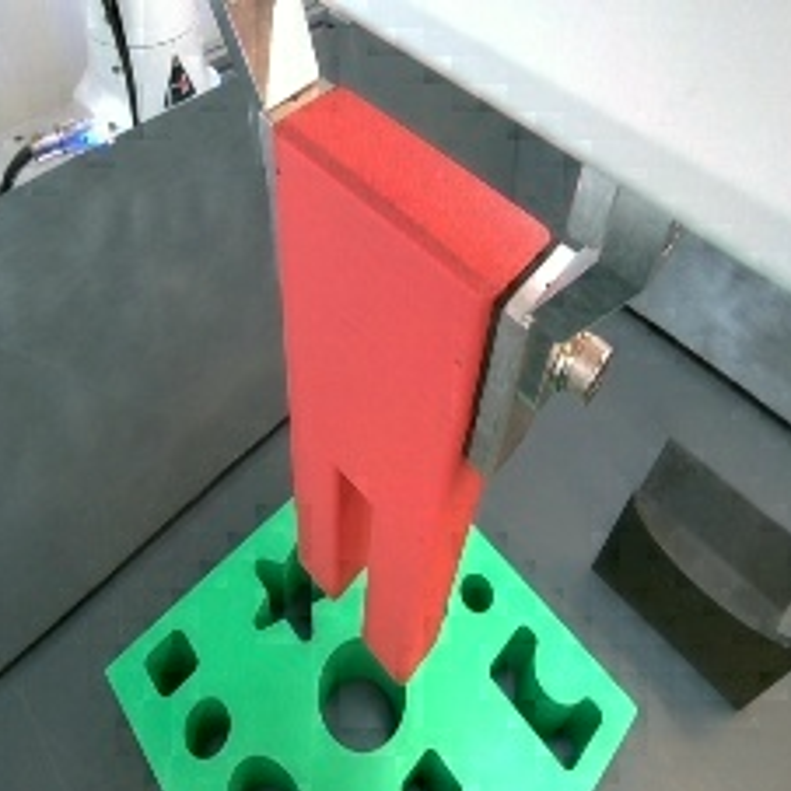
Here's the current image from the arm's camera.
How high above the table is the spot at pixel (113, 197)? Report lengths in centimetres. 14.6 cm.
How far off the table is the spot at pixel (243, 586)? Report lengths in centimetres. 5.0 cm.
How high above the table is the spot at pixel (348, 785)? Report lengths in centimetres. 4.9 cm.
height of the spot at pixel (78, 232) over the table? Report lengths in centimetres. 14.0 cm.
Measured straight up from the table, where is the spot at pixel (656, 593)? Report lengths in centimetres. 2.6 cm.
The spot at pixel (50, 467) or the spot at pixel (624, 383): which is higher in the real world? The spot at pixel (50, 467).
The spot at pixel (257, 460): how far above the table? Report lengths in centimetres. 0.0 cm.
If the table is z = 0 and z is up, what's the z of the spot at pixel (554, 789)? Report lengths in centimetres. 4.8 cm.
